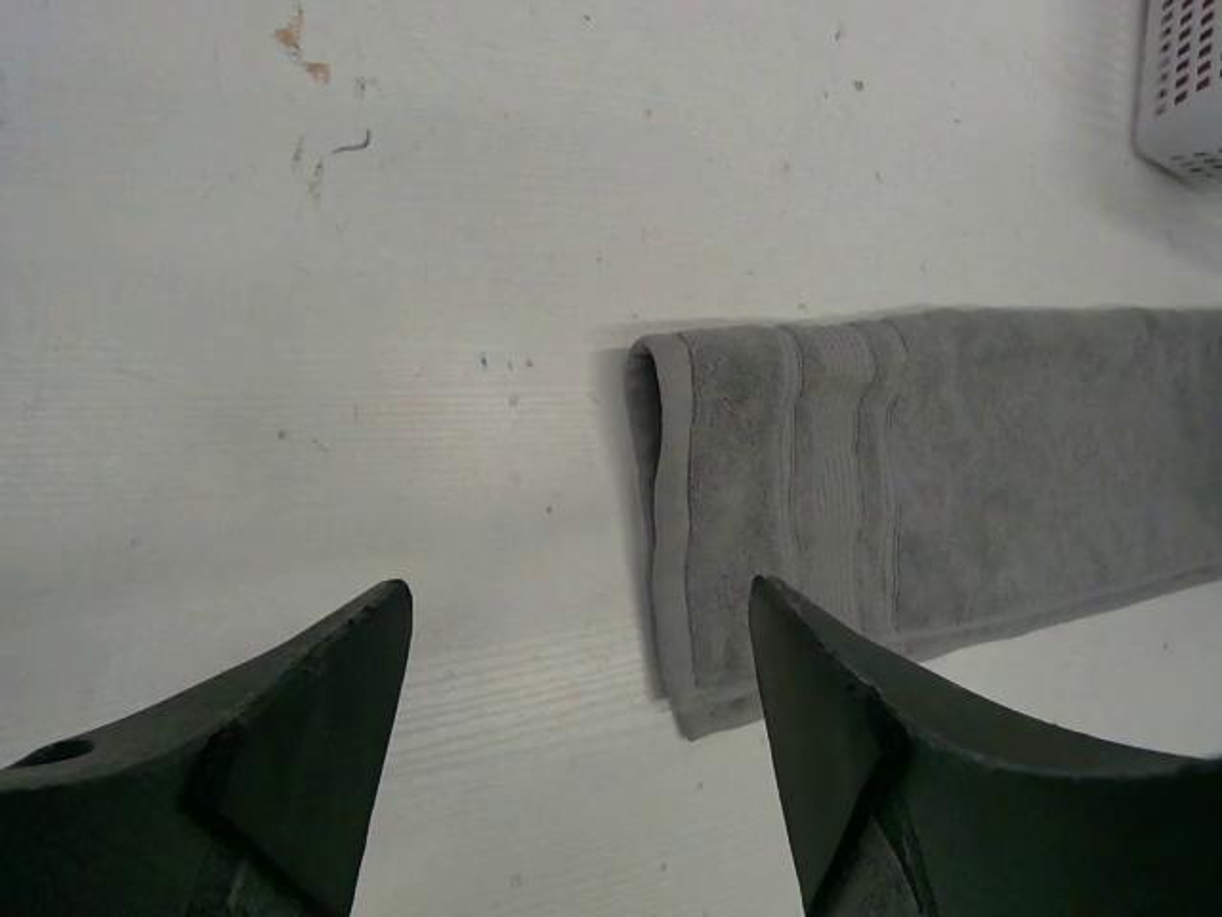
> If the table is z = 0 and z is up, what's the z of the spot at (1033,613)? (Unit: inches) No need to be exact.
0 inches
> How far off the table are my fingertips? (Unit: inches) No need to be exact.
6 inches
